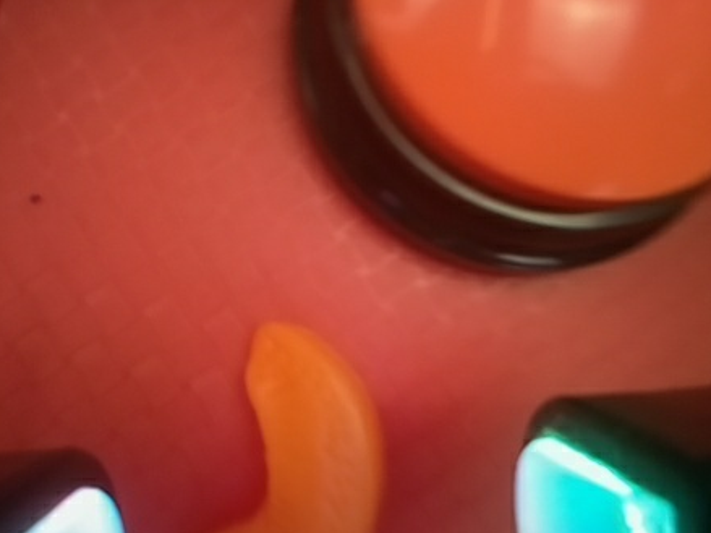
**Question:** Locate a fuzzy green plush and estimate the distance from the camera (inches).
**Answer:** Fuzzy green plush not found

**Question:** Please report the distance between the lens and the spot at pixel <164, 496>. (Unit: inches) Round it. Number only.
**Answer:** 4

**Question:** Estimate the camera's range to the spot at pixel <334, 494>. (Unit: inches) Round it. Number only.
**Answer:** 3

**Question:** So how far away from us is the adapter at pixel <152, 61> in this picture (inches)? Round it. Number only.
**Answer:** Not in frame

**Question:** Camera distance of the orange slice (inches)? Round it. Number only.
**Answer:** 3

